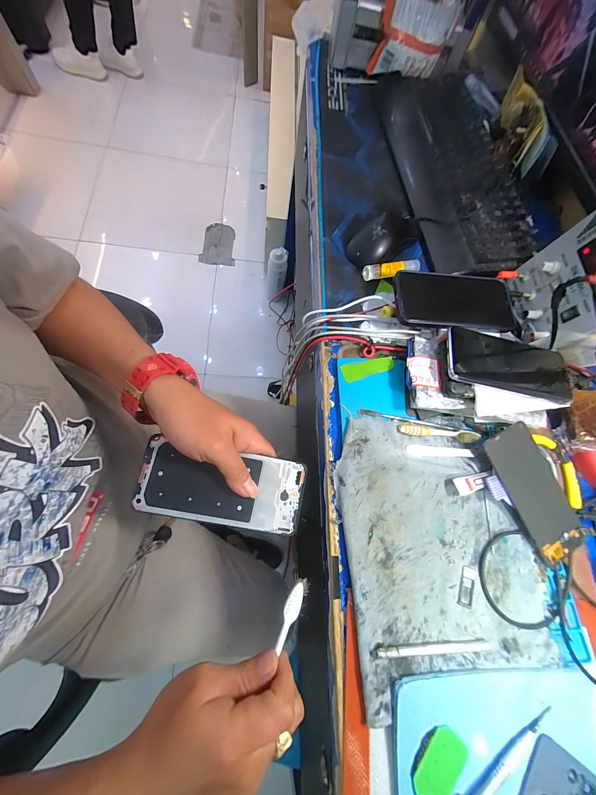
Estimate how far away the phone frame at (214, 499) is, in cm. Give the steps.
Opposite edges: (141, 472), (301, 503)
Physical span across the view ≈ 15.9 cm
Apparent span = sqrt((301 - 141)^2 + (503 - 472)^2) = 163 px
Focal length ≈ 270 px
Distance from the camera = focal length * physical span / apparent span = 270 * 15.9 / 163 = 26.3 cm
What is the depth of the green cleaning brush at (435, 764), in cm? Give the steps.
Opposite edges: (445, 725), (414, 794)
Physical span across the view ≈ 6.8 cm
Apparent span = sqrt((445 - 414)^2 + (794 - 725)^2) = 76 px
Distance from the camera = focal length * physical span / apparent span = 270 * 6.8 / 76 = 24.2 cm
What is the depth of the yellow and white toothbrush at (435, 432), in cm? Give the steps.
Opposite edges: (396, 428), (480, 438)
Physical span across the view ≈ 10.4 cm
Apparent span = sqrt((480 - 396)^2 + (438 - 428)^2) = 85 px
Distance from the camera = focal length * physical span / apparent span = 270 * 10.4 / 85 = 33.0 cm
